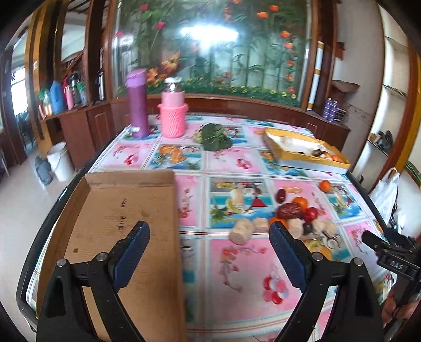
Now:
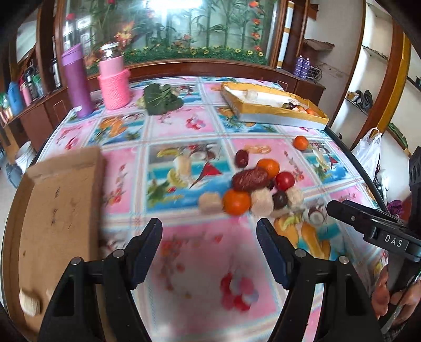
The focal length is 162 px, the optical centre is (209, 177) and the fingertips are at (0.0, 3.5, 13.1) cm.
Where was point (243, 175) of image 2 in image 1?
[285, 206]
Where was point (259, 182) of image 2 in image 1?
[295, 212]
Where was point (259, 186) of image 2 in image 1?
[295, 216]
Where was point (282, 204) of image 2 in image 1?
[309, 231]
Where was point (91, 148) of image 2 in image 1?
[164, 172]
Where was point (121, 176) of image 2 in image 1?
[187, 198]
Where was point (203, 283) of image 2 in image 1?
[250, 281]
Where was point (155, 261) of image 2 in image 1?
[217, 263]
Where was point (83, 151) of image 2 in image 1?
[155, 172]
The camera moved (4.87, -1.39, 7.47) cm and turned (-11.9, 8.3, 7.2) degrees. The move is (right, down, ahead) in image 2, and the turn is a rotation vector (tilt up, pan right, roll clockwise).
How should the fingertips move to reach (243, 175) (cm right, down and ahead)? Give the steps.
Same point in image 1: (285, 206)
Lens distortion: too large to triangulate
Estimated depth ≈ 17.3 cm
Right of the camera = (x − centre x) × depth ÷ focal length = (243 − 209) × 17.3 ÷ 162 = 3.6 cm
Down from the camera = (y − centre y) × depth ÷ focal length = (175 − 177) × 17.3 ÷ 162 = -0.2 cm
Offset = (right, down, depth) − fingertips = (3.6, -0.2, 17.3) − (0.0, 3.5, 13.1) = (3.6, -3.7, 4.2) cm
Would closing now pinch that exact spot? no
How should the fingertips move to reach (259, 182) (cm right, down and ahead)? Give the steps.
Same point in image 1: (295, 212)
Lens distortion: too large to triangulate
Estimated depth ≈ 17.1 cm
Right of the camera = (x − centre x) × depth ÷ focal length = (259 − 209) × 17.1 ÷ 162 = 5.3 cm
Down from the camera = (y − centre y) × depth ÷ focal length = (182 − 177) × 17.1 ÷ 162 = 0.5 cm
Offset = (right, down, depth) − fingertips = (5.3, 0.5, 17.1) − (0.0, 3.5, 13.1) = (5.3, -3.0, 4.0) cm
Would closing now pinch that exact spot? no
